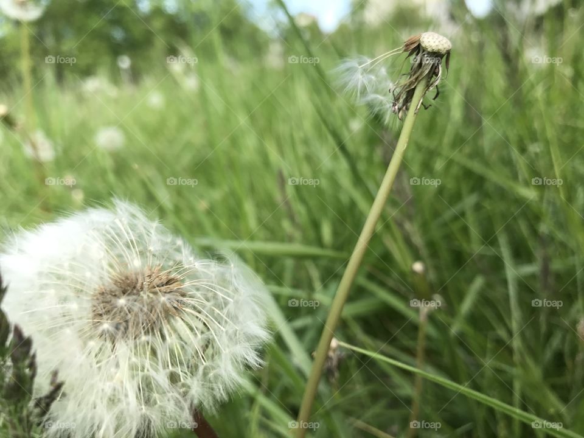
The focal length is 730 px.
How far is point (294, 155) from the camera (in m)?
0.654
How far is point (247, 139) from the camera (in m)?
0.734
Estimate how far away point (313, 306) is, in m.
0.502
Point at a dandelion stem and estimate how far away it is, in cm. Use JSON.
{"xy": [27, 75], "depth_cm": 68.3}
